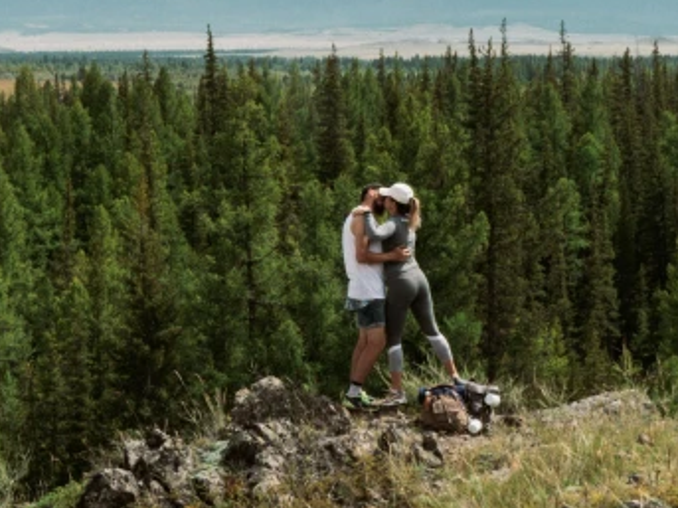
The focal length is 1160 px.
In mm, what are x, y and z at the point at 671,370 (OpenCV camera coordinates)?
(12667, 4448, 46159)

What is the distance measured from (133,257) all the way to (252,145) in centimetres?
1029

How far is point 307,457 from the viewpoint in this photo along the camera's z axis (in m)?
13.1

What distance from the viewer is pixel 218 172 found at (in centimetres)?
7897

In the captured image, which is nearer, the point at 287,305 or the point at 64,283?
the point at 287,305

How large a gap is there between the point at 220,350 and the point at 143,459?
4081 centimetres

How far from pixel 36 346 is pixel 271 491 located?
6575 cm

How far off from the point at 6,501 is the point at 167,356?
40.6 m

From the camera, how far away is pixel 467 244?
174ft

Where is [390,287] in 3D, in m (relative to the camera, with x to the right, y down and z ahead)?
(0.66, 0.44, 15.40)

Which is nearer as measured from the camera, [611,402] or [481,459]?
[481,459]

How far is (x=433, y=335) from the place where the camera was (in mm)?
15832

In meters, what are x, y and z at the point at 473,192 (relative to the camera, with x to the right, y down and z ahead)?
(8.46, -3.92, 74.62)

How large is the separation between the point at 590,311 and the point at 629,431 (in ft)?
228

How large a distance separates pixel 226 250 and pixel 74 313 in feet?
39.3

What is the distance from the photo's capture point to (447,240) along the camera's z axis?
52.9m

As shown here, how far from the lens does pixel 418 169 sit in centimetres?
6123

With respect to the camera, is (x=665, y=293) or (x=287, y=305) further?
(x=665, y=293)

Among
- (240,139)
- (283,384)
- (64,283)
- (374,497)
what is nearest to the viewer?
(374,497)

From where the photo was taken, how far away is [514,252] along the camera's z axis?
67.8 metres

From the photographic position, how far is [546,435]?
43.0ft

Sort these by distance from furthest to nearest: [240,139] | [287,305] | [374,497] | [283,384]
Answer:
[240,139] → [287,305] → [283,384] → [374,497]

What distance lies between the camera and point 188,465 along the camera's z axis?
13355mm
